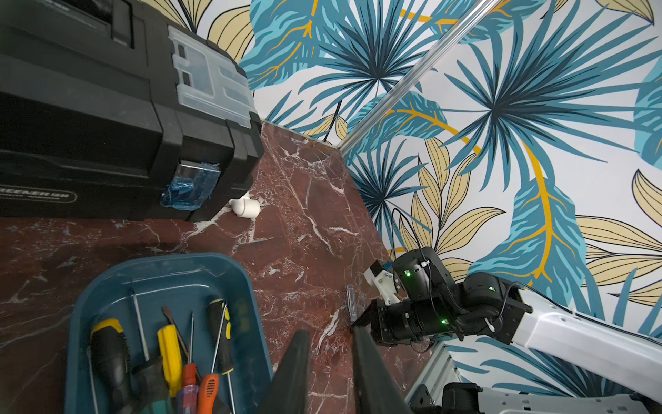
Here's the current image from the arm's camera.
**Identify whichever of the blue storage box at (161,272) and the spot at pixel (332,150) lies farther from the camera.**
Comparing the spot at pixel (332,150) and the blue storage box at (161,272), the more distant object is the spot at pixel (332,150).

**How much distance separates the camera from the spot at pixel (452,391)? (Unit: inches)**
The spot at pixel (452,391) sits 16.5 in from the camera.

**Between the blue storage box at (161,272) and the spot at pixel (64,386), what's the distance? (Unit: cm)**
The estimated distance from the spot at pixel (64,386) to the blue storage box at (161,272) is 11.1 cm.

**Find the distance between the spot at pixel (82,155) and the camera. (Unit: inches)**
The distance from the camera to the spot at pixel (82,155) is 8.0 in.

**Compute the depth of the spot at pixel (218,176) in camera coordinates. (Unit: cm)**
The depth of the spot at pixel (218,176) is 28.2 cm.

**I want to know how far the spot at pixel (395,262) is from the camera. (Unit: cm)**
The spot at pixel (395,262) is at a depth of 39.1 cm.

